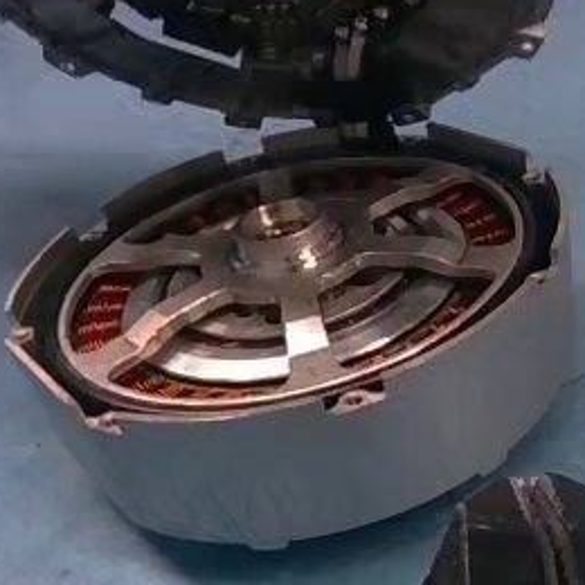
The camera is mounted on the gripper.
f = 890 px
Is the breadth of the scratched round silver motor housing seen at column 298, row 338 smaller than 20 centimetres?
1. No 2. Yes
2
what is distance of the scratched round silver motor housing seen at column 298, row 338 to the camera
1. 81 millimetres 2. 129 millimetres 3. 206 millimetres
2
